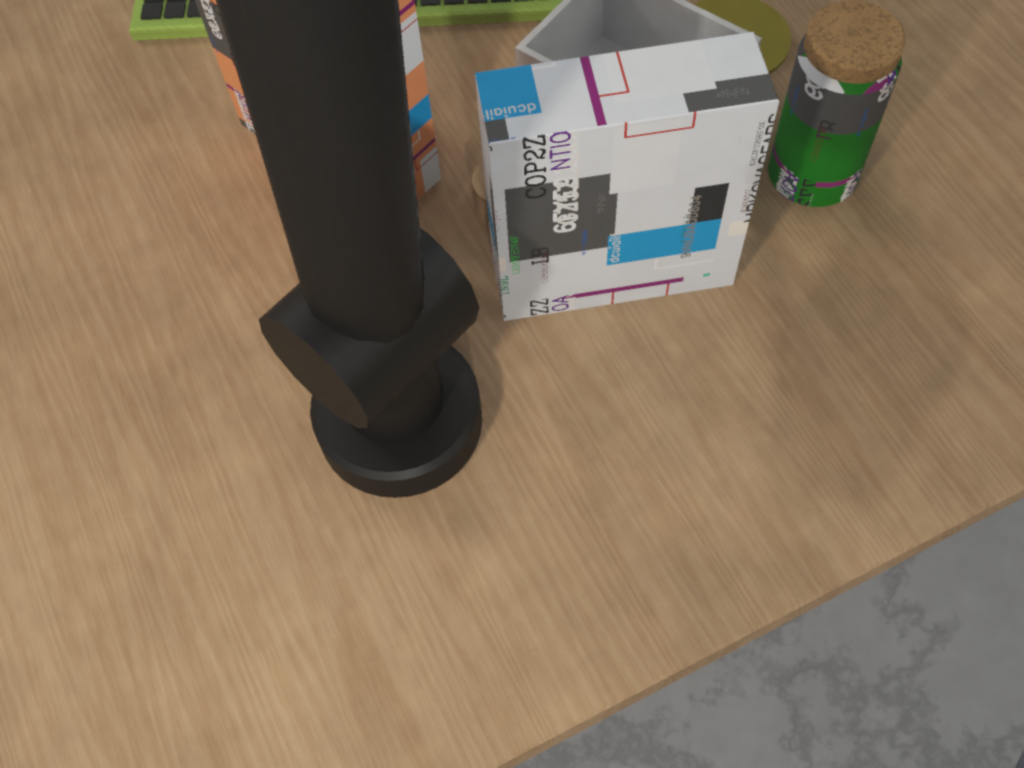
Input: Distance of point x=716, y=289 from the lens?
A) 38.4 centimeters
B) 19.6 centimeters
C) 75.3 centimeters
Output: C) 75.3 centimeters
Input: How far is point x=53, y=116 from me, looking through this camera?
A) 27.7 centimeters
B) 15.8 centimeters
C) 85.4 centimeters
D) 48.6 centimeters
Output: C) 85.4 centimeters
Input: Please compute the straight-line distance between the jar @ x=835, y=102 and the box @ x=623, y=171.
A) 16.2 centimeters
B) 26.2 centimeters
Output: A) 16.2 centimeters
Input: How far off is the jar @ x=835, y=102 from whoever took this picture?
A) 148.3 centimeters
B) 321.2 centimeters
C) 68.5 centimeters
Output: C) 68.5 centimeters
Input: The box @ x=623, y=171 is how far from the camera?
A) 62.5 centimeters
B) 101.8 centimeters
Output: A) 62.5 centimeters
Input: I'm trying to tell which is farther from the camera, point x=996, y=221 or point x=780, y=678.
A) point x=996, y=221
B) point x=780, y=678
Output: B) point x=780, y=678
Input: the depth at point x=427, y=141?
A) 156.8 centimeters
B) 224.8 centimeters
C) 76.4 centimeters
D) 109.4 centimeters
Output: C) 76.4 centimeters
